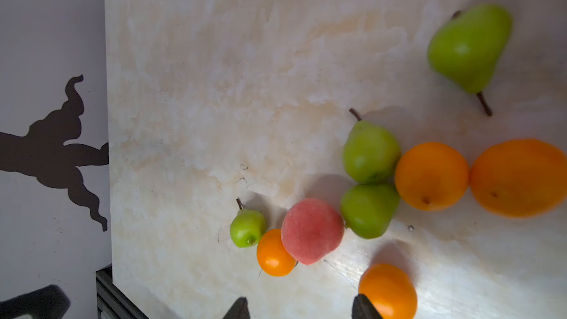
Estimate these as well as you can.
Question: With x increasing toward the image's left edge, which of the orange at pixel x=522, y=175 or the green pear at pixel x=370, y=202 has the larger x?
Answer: The green pear.

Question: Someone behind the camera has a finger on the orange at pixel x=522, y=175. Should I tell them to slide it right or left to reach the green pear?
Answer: Left.

